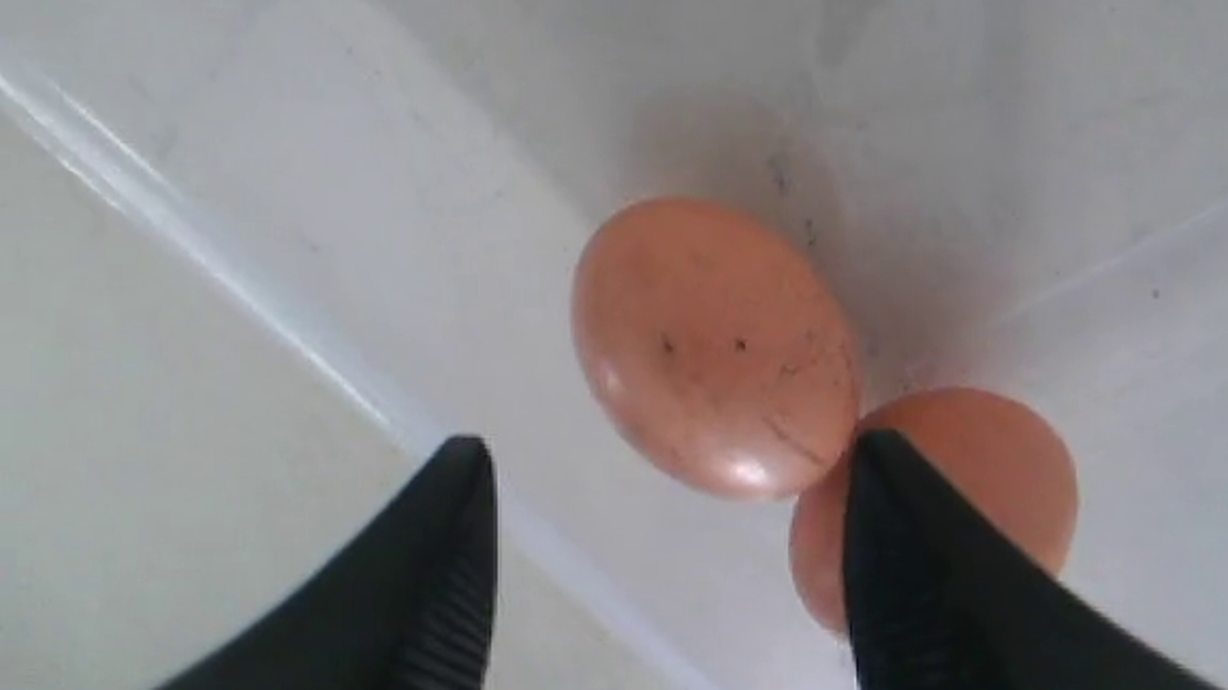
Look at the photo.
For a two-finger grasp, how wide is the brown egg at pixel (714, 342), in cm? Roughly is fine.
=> 4cm or so.
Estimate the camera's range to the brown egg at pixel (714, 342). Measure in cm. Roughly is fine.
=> Looks like 15cm.
